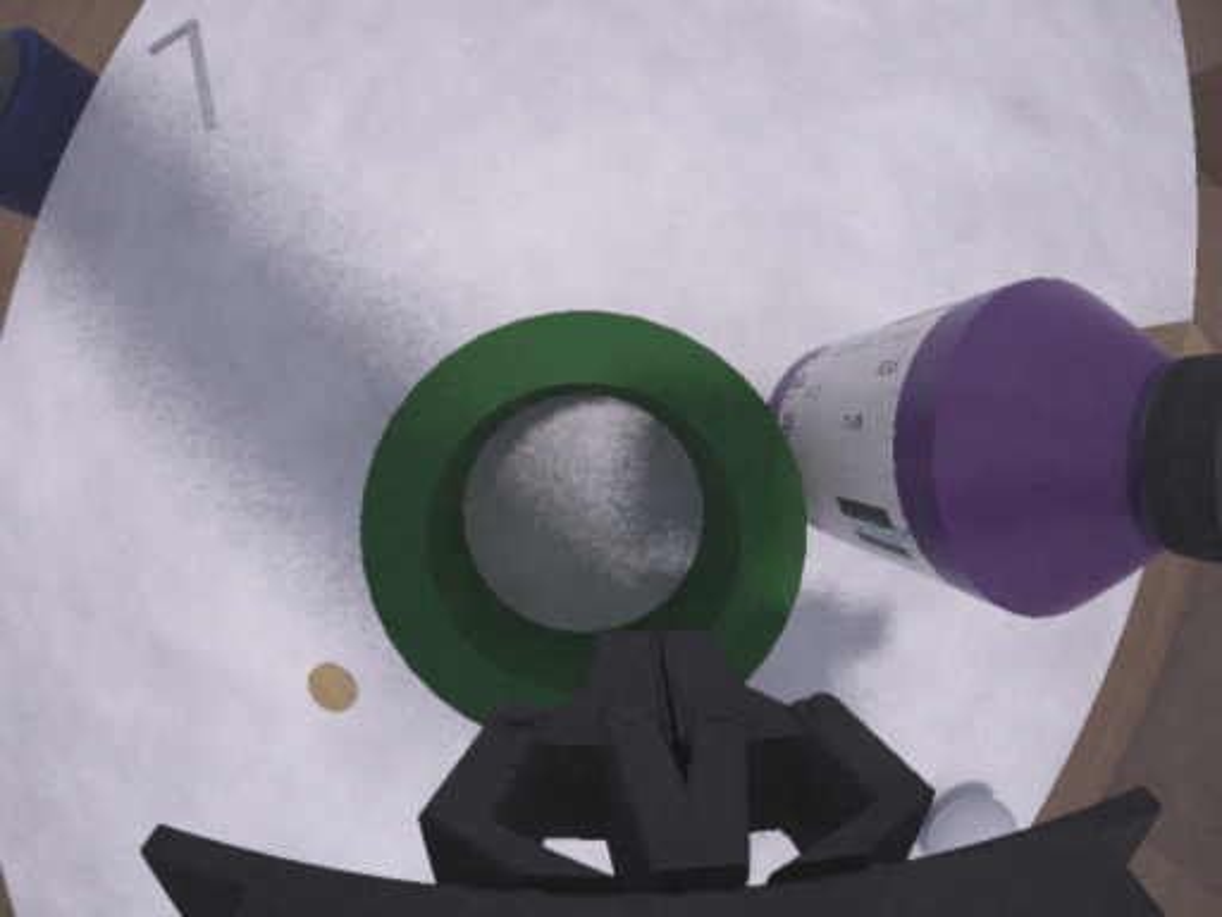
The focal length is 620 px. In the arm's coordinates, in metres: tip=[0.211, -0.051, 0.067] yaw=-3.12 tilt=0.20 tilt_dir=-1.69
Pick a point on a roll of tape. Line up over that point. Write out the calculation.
Roll of tape: pixel (437, 557)
Spot straight below the gripper: (624, 573)
Offset right in the image ≈ -0.051 m
Offset up in the image ≈ 0.012 m
Image right, in the arm's axes = (cos(yaw), sin(yaw)) = (cos(-3.12), sin(-3.12)) = (-1.000, -0.022)
Image up, in the arm's axes = (-sin(yaw), cos(yaw)) = (0.022, -1.000)
Move = offset right * image right + offset up * image up = -0.051 * (-1.000, -0.022) + 0.012 * (0.022, -1.000) = (0.051, -0.011) m
New position = tip + move = (0.211, -0.051) + (0.051, -0.011) = (0.262, -0.062) m
Distance to move = sqrt(0.051^2 + (-0.011)^2) = 0.052 m
Already lined up (within 0.02 m)? 0.052 >= 0.02, so no
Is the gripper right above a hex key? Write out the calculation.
Hex key: pixel (196, 65)
Spot straight below the gripper: (624, 573)
Offset right in the image ≈ -0.173 m
Offset up in the image ≈ 0.193 m
Image right, in the arm's axes = (cos(yaw), sin(yaw)) = (cos(-3.12), sin(-3.12)) = (-1.000, -0.022)
Image up, in the arm's axes = (-sin(yaw), cos(yaw)) = (0.022, -1.000)
Move = offset right * image right + offset up * image up = -0.173 * (-1.000, -0.022) + 0.193 * (0.022, -1.000) = (0.177, -0.189) m
New position = tip + move = (0.211, -0.051) + (0.177, -0.189) = (0.388, -0.240) m
Distance to move = sqrt(0.177^2 + (-0.189)^2) = 0.259 m
Lined up (within 0.02 m)? 0.259 >= 0.02, so no
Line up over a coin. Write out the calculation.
Coin: pixel (332, 686)
Spot straight below the gripper: (624, 573)
Offset right in the image ≈ -0.101 m
Offset up in the image ≈ -0.043 m
Image right, in the arm's axes = (cos(yaw), sin(yaw)) = (cos(-3.12), sin(-3.12)) = (-1.000, -0.022)
Image up, in the arm's axes = (-sin(yaw), cos(yaw)) = (0.022, -1.000)
Move = offset right * image right + offset up * image up = -0.101 * (-1.000, -0.022) + (-0.043) * (0.022, -1.000) = (0.100, 0.045) m
New position = tip + move = (0.211, -0.051) + (0.100, 0.045) = (0.311, -0.006) m
Distance to move = sqrt(0.100^2 + 0.045^2) = 0.110 m
Already lined up (within 0.02 m)? 0.110 >= 0.02, so no
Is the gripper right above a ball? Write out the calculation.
Ball: pixel (970, 822)
Spot straight below the gripper: (624, 573)
Offset right in the image ≈ 0.132 m
Offset up in the image ≈ -0.100 m
Image right, in the arm's axes = (cos(yaw), sin(yaw)) = (cos(-3.12), sin(-3.12)) = (-1.000, -0.022)
Image up, in the arm's axes = (-sin(yaw), cos(yaw)) = (0.022, -1.000)
Move = offset right * image right + offset up * image up = 0.132 * (-1.000, -0.022) + (-0.100) * (0.022, -1.000) = (-0.134, 0.097) m
New position = tip + move = (0.211, -0.051) + (-0.134, 0.097) = (0.077, 0.046) m
Distance to move = sqrt((-0.134)^2 + 0.097^2) = 0.165 m
Lined up (within 0.02 m)? 0.165 >= 0.02, so no
